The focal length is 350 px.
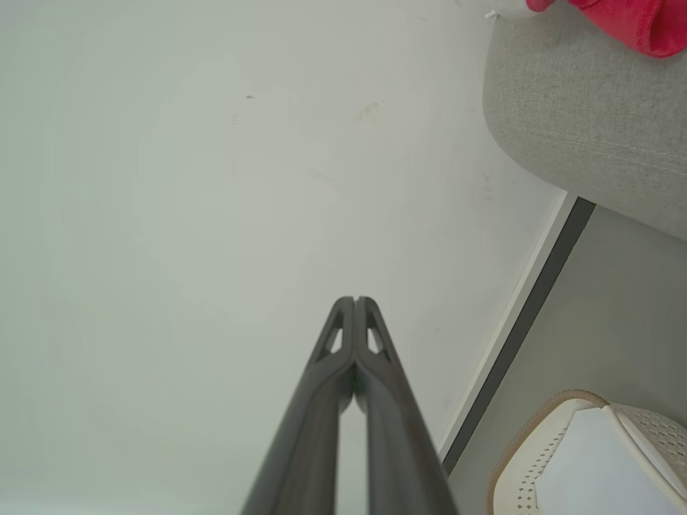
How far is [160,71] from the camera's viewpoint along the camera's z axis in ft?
1.58

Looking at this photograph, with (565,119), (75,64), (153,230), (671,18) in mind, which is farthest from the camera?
(153,230)

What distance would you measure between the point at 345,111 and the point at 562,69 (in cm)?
32.2

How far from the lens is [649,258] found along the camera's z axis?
0.48 meters

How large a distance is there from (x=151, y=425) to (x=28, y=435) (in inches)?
10.63

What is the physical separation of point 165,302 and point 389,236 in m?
0.41

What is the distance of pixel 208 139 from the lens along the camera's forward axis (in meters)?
0.52

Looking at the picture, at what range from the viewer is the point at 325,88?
0.50 meters

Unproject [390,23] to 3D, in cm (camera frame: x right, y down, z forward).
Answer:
(6.2, -31.1, 47.5)

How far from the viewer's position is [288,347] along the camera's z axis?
0.67m

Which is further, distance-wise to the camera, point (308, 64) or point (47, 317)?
point (47, 317)

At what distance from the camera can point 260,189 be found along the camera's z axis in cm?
55.1

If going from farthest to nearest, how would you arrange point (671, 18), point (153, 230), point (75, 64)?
point (153, 230), point (75, 64), point (671, 18)

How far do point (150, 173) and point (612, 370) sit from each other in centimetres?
76.5

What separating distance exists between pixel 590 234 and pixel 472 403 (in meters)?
0.42

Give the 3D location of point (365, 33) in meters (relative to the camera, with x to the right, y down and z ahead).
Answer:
(0.029, -0.298, 0.479)

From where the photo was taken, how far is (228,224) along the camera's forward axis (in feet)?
1.86

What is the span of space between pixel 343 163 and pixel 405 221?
0.451 feet

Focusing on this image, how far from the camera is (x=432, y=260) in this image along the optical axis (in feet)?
2.00

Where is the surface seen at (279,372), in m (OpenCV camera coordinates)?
(-0.131, 0.231, 0.687)

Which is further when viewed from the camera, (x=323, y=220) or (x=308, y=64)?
(x=323, y=220)

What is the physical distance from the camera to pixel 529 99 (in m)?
0.28

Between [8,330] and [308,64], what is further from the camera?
[8,330]
